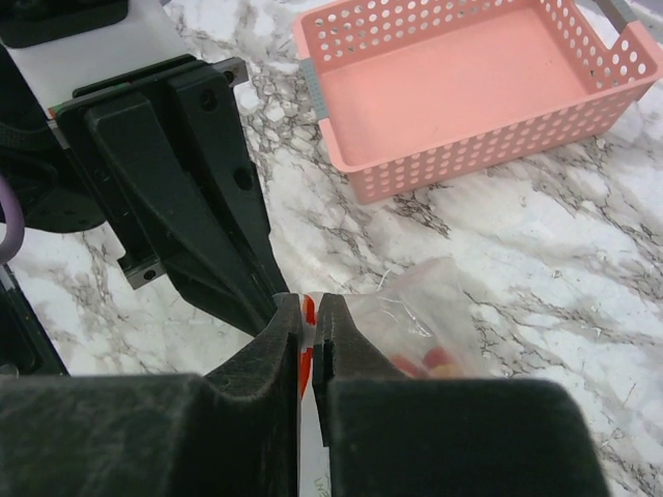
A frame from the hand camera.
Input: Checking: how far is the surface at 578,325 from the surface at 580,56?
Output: approx. 281mm
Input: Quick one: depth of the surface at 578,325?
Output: approx. 355mm
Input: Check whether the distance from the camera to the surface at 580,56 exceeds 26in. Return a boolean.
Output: false
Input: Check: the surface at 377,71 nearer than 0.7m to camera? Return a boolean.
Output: true
